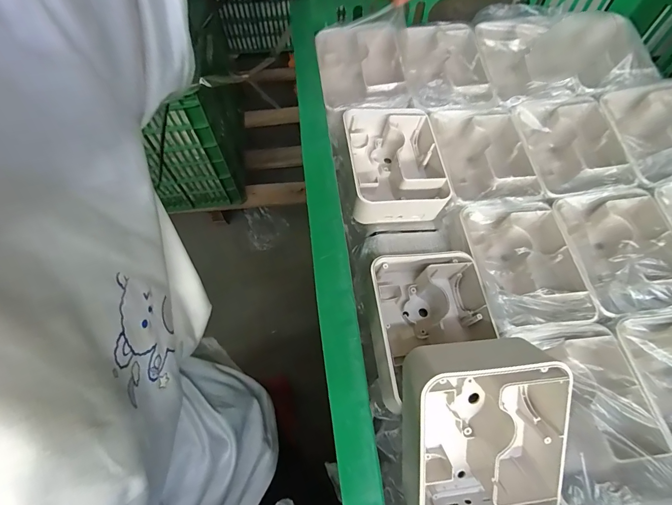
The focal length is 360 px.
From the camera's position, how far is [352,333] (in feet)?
0.701

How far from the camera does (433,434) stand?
259mm

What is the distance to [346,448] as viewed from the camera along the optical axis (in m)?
0.188

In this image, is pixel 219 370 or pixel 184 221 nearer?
pixel 219 370

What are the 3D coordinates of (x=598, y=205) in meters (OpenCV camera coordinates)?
(0.269, -0.048, 0.365)

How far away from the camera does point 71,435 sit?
0.508 ft

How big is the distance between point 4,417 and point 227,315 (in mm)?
967

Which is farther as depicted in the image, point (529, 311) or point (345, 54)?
point (345, 54)

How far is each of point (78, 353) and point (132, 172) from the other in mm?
107

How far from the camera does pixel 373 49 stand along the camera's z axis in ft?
1.392

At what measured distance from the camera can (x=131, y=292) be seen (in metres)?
0.226

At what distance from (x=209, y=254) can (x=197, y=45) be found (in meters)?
0.590

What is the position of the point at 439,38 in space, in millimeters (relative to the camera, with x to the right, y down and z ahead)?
(127, -261, 434)

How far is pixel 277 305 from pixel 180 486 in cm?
76.1

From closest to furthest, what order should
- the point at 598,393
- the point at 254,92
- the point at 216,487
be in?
the point at 598,393, the point at 216,487, the point at 254,92

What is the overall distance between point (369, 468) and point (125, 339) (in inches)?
6.32

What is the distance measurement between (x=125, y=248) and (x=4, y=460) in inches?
4.68

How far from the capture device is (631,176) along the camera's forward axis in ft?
1.204

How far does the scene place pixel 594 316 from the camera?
307mm

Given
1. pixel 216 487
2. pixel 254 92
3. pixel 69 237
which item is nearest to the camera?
pixel 69 237

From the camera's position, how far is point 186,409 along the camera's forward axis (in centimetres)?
34.9

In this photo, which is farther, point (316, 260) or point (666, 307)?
point (666, 307)

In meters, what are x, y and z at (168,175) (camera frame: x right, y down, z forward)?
(-0.438, -0.201, 0.928)
